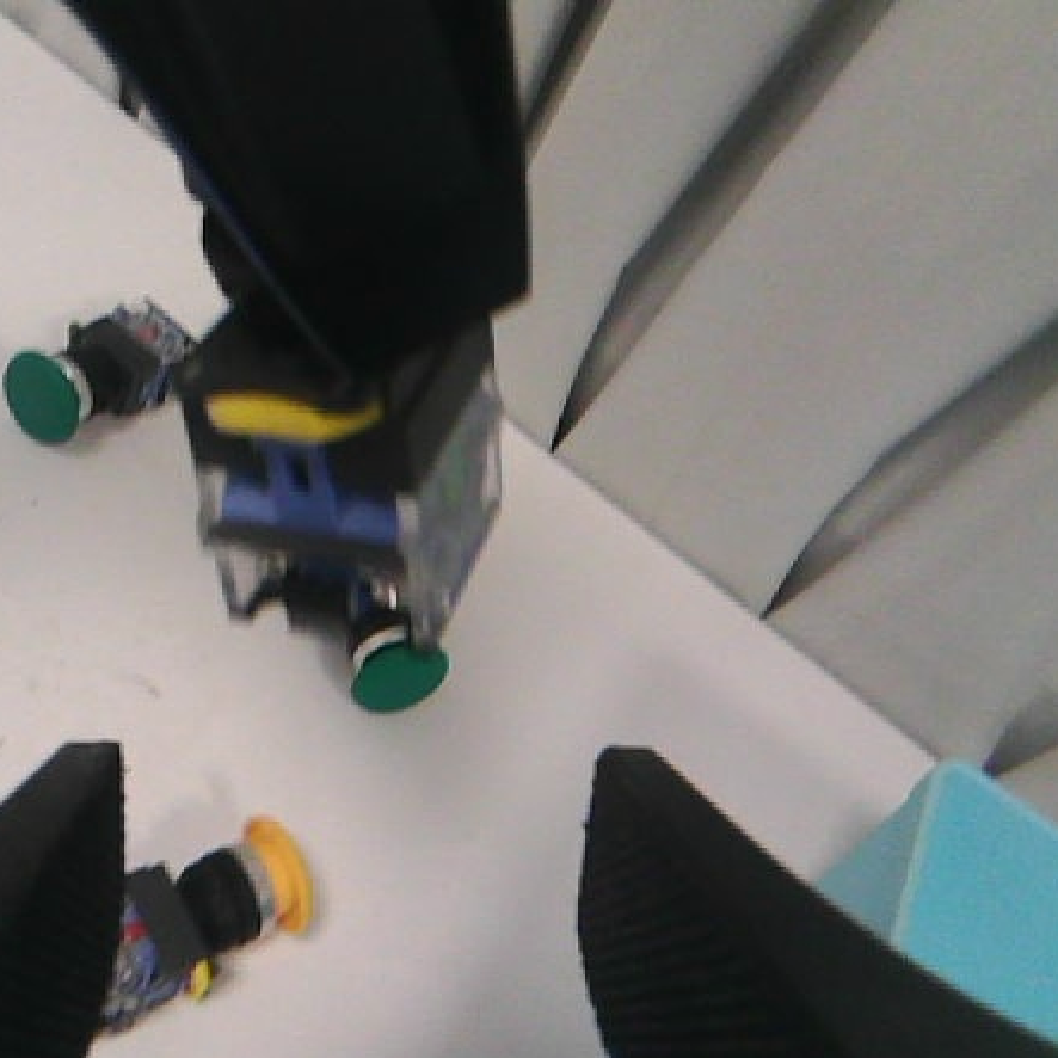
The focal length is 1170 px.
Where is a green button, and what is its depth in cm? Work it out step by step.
Location: (44, 400)
Endpoints: (21, 352), (65, 440)
Apparent size = √((65 − 21)² + (440 − 352)²) = 98 px
Actual size ≈ 3.8 cm
Distance from the camera = focal length × actual size ÷ apparent size = 1170 × 3.8 ÷ 98 = 45.4 cm
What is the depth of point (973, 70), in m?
0.375
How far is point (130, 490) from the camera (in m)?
0.480
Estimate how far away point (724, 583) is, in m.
0.561
